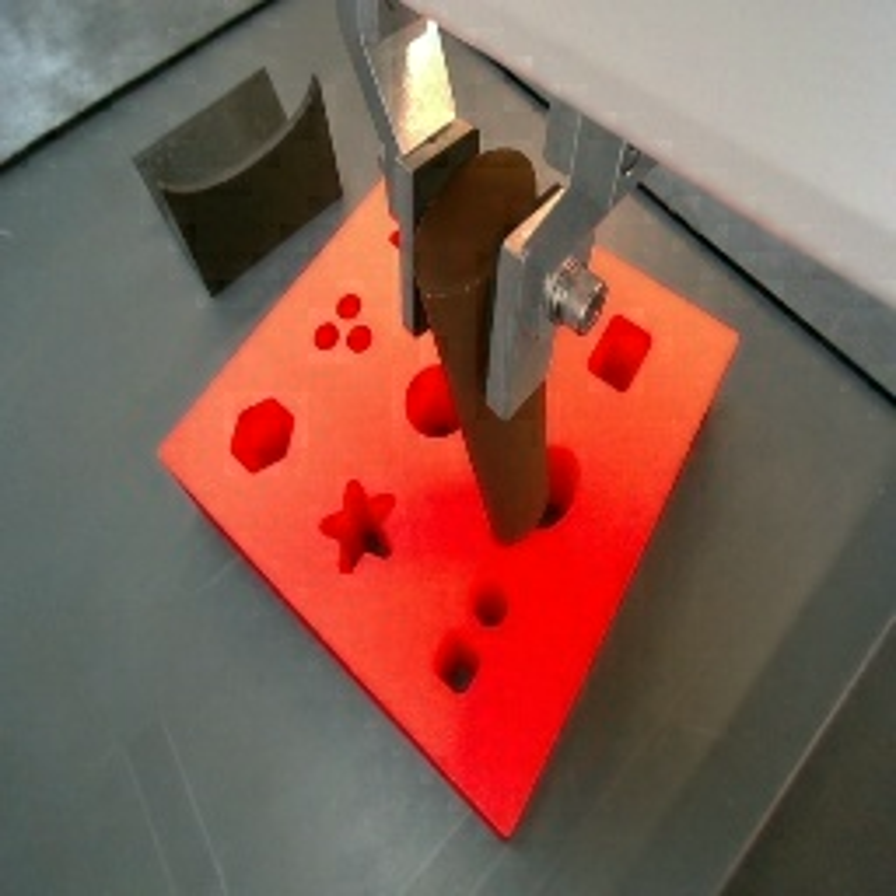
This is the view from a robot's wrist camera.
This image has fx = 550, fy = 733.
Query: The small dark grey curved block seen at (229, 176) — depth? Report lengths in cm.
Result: 36.6cm.
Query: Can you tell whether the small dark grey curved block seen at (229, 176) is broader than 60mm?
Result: Yes.
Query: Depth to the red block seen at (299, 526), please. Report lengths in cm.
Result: 27.2cm.
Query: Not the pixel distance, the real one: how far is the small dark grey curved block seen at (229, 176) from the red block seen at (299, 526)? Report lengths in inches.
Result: 8.1in.
